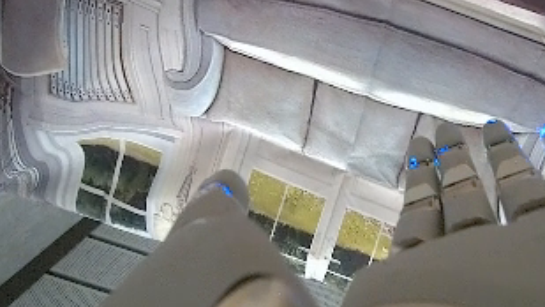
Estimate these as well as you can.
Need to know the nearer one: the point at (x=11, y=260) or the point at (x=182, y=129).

The point at (x=182, y=129).

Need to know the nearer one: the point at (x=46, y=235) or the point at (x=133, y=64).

The point at (x=133, y=64).

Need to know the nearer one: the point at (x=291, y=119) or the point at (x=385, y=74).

The point at (x=385, y=74).

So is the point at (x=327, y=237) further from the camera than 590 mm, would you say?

Yes.

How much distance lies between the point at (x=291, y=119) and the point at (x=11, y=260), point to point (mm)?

About 1345 mm.

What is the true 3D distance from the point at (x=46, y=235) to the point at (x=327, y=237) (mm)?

About 1391 mm.

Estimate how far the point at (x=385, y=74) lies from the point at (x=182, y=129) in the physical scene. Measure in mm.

About 412 mm.

